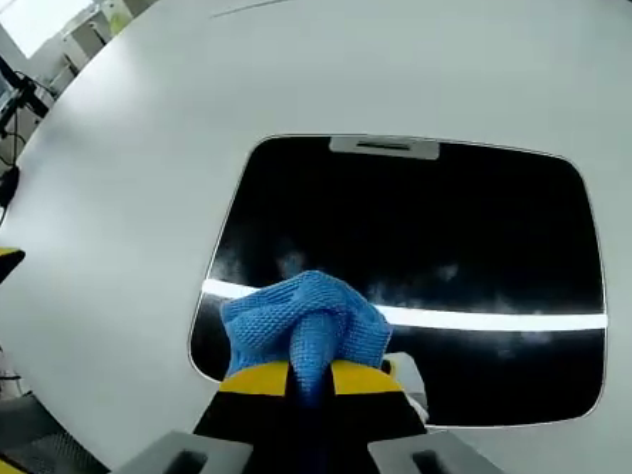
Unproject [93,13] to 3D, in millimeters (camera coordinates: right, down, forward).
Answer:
(-3002, -3091, 2350)

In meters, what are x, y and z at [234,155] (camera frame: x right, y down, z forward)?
(-0.061, -0.061, 0.214)

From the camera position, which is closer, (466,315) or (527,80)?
(466,315)

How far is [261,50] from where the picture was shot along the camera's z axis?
0.936 feet

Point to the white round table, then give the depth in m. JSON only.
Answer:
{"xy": [248, 81], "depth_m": 0.259}

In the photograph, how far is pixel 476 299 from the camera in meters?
0.132

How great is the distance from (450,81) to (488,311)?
0.184 m

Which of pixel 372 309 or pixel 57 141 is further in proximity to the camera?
pixel 57 141

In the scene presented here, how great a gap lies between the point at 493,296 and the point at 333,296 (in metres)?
0.085

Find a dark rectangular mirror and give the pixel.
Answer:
(419, 252)

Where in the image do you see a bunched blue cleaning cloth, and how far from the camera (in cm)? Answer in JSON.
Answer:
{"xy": [302, 323], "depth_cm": 10.6}

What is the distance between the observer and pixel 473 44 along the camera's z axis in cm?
22.8

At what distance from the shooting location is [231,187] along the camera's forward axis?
7.91 inches

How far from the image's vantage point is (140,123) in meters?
0.275

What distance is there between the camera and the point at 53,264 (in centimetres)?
21.3

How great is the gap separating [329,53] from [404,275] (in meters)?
0.229

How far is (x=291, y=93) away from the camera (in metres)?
0.235

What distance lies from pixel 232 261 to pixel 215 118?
146 mm

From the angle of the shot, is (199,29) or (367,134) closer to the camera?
(367,134)

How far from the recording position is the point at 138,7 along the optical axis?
7.543 ft
